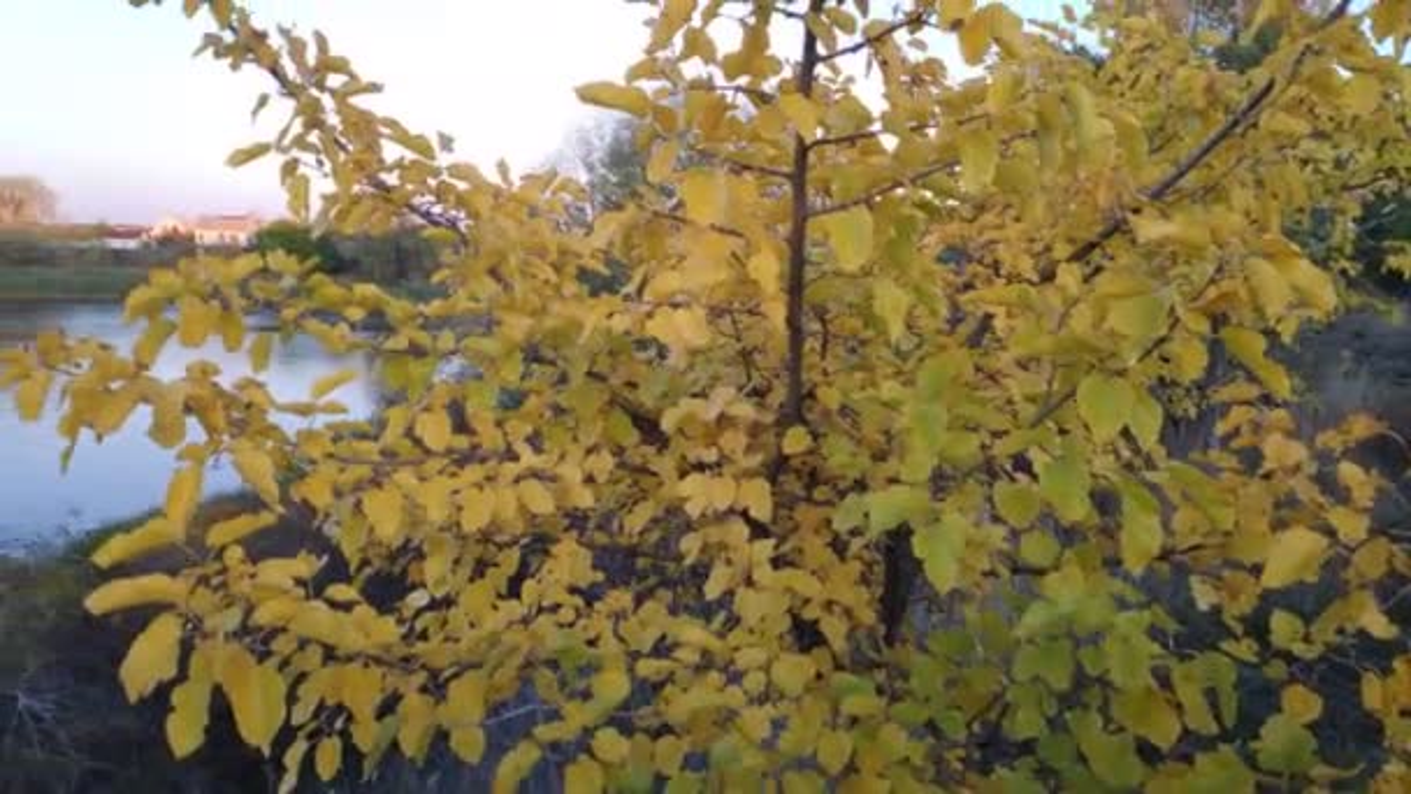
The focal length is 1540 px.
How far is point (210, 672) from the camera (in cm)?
111.5
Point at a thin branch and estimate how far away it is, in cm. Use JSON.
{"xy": [344, 147], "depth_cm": 165.6}
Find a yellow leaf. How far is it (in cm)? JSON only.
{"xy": [251, 695], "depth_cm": 111.9}
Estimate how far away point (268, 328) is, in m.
1.371
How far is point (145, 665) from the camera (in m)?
1.082
